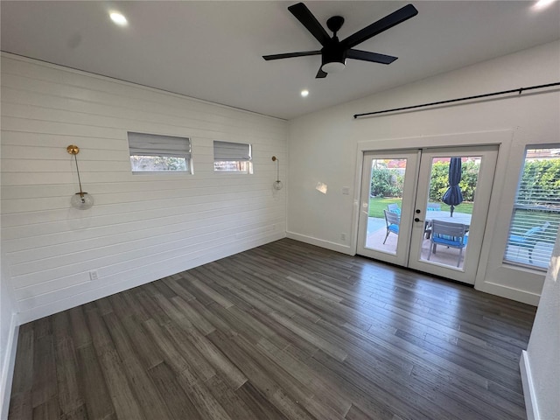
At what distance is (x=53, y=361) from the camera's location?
6.27ft

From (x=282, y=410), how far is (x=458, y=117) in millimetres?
3867

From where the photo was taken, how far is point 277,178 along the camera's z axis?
5.07 metres

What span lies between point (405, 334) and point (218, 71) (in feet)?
12.0

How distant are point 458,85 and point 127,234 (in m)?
4.92

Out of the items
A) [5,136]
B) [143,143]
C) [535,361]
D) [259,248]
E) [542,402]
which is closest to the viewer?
[542,402]

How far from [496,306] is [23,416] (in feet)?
15.0

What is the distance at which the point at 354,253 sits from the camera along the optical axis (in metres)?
4.26

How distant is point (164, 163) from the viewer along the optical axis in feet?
11.0

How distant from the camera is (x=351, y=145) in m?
4.03

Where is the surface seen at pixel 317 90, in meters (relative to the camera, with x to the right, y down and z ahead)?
(0.58, -1.87, 3.39)

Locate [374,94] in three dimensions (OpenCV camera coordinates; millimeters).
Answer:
(1581, -1930, 3596)

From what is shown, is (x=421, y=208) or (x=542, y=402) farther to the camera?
(x=421, y=208)

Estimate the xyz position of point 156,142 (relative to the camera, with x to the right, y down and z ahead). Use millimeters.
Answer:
(-1825, -1000, 3184)

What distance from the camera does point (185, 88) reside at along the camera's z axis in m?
3.10

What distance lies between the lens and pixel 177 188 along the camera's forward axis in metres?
3.39

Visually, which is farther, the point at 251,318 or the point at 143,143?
the point at 143,143

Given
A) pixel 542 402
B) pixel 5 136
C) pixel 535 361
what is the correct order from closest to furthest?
1. pixel 542 402
2. pixel 535 361
3. pixel 5 136

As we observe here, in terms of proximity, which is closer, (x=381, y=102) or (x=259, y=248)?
(x=381, y=102)

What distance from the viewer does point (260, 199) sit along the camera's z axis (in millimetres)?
4734

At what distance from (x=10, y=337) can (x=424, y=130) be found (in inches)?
212

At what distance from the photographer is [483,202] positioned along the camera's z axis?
2.90 m

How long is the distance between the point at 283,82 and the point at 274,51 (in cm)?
74
